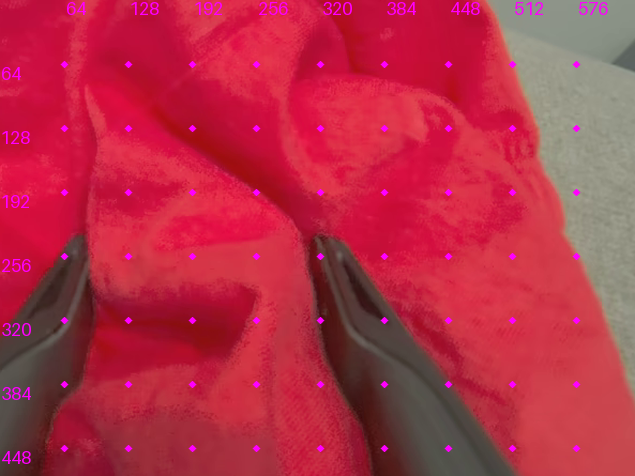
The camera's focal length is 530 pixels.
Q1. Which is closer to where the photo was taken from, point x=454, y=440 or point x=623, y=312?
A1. Point x=454, y=440.

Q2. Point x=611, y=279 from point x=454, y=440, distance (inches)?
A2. Approximately 5.3 inches.

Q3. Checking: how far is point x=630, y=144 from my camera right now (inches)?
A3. Approximately 8.8 inches.

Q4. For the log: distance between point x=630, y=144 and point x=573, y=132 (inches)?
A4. Approximately 0.9 inches.

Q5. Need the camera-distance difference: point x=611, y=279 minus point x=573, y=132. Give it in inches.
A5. Approximately -1.3 inches.

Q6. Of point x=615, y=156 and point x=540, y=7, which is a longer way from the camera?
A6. Point x=540, y=7.

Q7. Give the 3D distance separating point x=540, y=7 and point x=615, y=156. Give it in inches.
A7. Approximately 14.6 inches.

